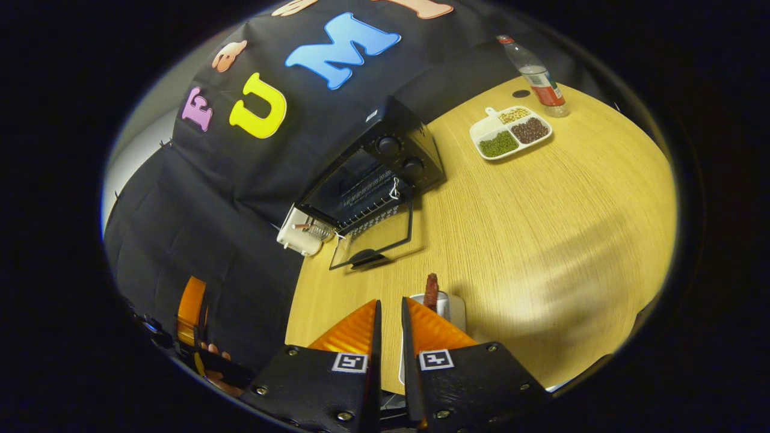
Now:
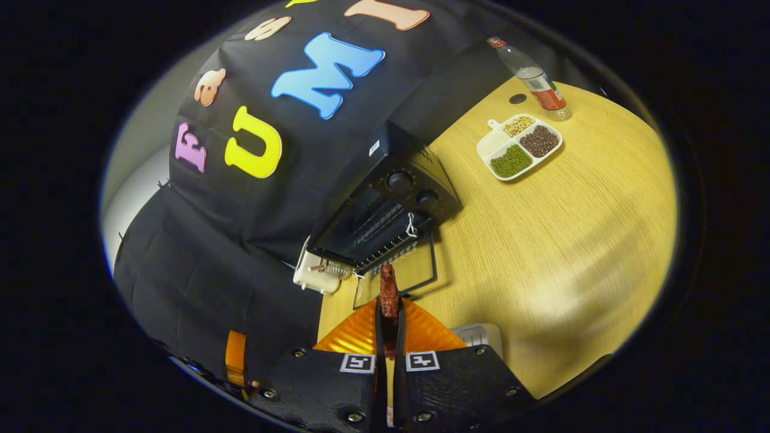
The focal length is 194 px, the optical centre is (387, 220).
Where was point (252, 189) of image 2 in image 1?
[251, 149]
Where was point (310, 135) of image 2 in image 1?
[315, 102]
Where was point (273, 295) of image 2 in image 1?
[255, 256]
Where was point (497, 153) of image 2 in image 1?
[487, 136]
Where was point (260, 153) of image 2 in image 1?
[264, 115]
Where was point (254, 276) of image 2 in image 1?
[240, 237]
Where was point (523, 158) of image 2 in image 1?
[511, 143]
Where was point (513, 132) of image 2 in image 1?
[507, 120]
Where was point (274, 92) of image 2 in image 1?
[288, 62]
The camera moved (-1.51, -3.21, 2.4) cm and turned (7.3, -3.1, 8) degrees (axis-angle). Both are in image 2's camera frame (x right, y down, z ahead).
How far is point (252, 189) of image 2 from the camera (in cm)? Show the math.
In image 1: (251, 149)
Lens distortion: too large to triangulate
Depth ~ 74.7 cm
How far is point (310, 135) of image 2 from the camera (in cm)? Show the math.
In image 1: (315, 102)
Lens distortion: too large to triangulate
Depth ~ 57.4 cm
